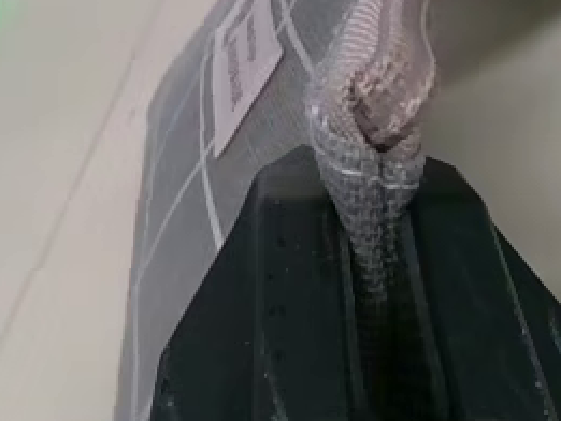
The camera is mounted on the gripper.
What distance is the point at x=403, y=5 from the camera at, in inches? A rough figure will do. About 3 in.
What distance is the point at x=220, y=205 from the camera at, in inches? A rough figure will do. About 6 in.
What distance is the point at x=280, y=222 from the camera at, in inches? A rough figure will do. About 3 in.
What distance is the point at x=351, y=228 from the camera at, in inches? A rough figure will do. About 3 in.
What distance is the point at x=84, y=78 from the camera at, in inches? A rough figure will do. About 14 in.
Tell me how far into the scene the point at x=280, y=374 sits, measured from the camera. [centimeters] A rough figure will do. About 6 cm.
